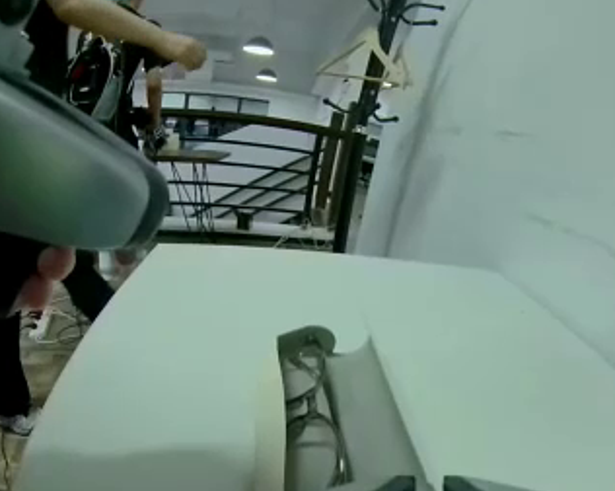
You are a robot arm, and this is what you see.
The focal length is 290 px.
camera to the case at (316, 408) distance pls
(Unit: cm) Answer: 17.9
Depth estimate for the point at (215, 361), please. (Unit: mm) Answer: 244
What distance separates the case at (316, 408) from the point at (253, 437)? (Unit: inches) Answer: 1.8
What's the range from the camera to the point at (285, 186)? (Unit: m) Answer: 3.600
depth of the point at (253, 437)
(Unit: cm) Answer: 17.4
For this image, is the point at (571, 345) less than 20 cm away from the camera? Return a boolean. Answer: False
